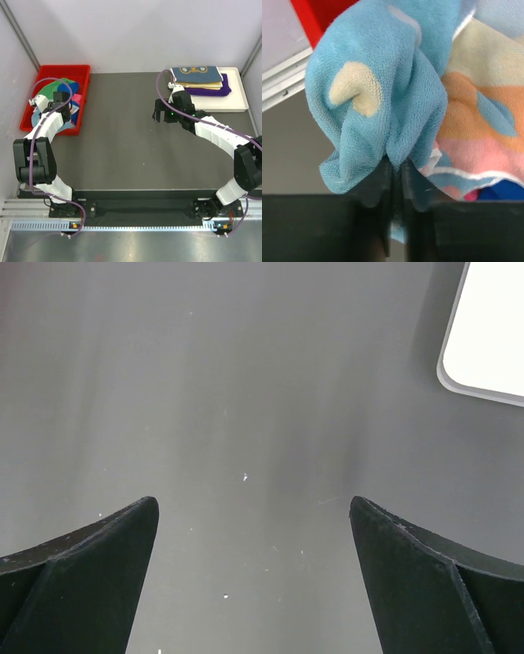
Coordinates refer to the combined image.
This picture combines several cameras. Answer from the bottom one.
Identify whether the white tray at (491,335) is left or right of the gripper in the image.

right

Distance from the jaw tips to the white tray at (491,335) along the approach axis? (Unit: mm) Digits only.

111

